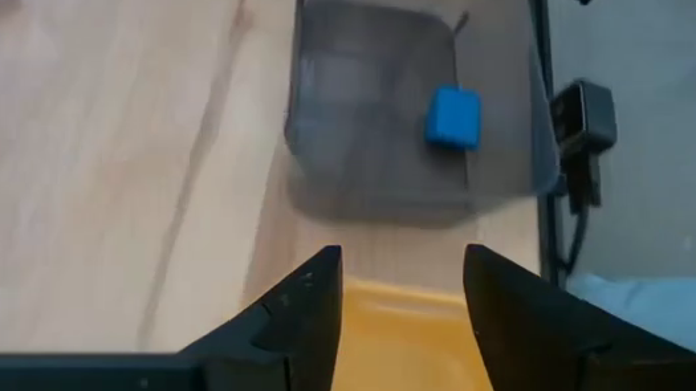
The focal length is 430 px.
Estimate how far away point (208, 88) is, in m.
0.276
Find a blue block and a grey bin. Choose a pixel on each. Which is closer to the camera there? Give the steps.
Blue block: at (452, 127), depth ≈ 27.8 cm
Grey bin: at (414, 19), depth ≈ 33.8 cm
Compare the depths: 27.8 < 33.8
Closer to the camera: blue block
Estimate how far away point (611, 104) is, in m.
0.283
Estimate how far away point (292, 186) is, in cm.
26.6
